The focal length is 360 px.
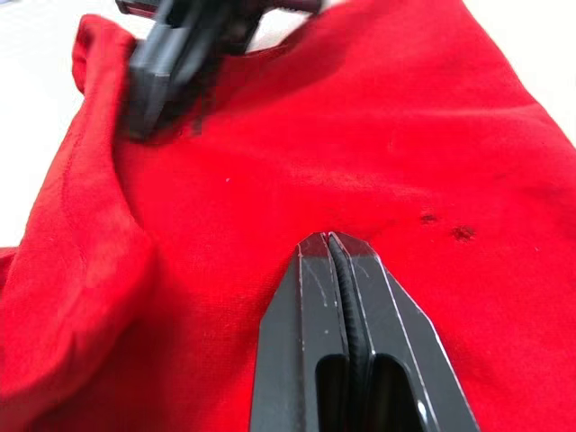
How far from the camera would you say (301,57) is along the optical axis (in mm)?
142

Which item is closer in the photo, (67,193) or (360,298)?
(360,298)

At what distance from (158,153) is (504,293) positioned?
4.62 inches

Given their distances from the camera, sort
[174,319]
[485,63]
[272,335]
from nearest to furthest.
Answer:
[272,335] → [174,319] → [485,63]

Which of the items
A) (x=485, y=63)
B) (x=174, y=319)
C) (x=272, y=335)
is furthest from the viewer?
(x=485, y=63)

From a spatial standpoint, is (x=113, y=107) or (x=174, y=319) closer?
(x=174, y=319)

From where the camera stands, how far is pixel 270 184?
0.112 m

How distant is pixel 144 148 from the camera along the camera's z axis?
131mm

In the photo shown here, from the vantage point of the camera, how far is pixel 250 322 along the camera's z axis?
8.6 centimetres

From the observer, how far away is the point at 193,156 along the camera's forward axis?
127 mm

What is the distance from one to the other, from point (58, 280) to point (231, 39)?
4.42 inches

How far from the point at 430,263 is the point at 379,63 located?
0.080 metres

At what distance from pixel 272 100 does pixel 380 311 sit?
9.7cm

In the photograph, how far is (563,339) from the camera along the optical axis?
3.10 inches

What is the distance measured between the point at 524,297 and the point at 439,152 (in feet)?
0.155

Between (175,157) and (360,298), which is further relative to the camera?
(175,157)

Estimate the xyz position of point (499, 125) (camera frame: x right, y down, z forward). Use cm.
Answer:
(6.5, -2.8, 10.8)

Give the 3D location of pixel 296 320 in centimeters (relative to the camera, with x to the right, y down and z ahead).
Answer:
(0.1, 1.8, 6.2)

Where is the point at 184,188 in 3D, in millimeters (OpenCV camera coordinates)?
(-34, -9, 118)

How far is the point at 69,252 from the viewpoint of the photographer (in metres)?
0.093

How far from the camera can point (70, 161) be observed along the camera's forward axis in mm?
112

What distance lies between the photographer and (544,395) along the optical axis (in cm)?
7.3

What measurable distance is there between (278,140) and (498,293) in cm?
7.9
